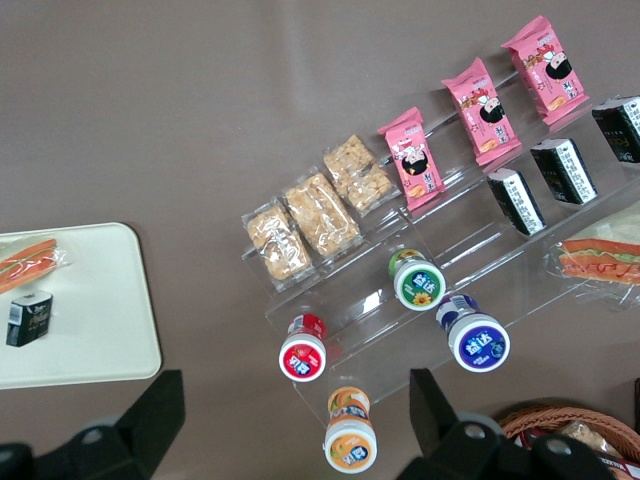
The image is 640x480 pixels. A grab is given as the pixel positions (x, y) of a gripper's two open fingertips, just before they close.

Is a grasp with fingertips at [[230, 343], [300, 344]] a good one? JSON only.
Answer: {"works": false, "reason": "finger_hits_object"}

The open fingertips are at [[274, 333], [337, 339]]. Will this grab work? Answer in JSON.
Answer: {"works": true}

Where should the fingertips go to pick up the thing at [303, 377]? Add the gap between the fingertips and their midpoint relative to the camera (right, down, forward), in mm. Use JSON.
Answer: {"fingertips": [[274, 343], [335, 355]], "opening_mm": 76, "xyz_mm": [-24, 134, 475]}

